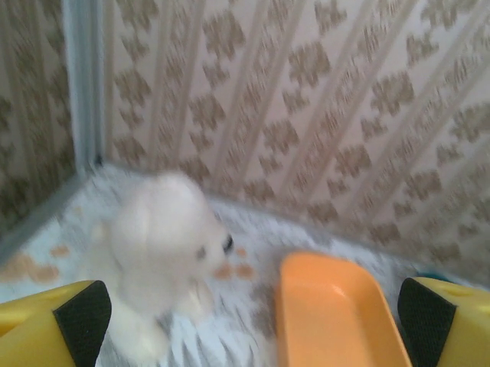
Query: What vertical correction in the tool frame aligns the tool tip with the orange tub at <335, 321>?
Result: Move 319mm down.
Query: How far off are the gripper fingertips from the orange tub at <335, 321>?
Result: Around 426mm to the orange tub at <335, 321>.
